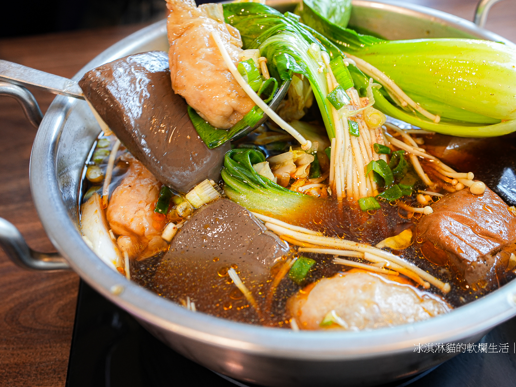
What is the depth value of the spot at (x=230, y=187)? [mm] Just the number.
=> 239
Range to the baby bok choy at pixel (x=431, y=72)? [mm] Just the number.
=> 253
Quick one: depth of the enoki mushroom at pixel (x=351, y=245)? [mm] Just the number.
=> 222
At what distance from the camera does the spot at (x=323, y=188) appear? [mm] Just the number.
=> 251
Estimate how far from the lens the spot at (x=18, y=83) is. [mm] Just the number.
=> 222
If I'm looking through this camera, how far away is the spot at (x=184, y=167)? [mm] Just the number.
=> 226
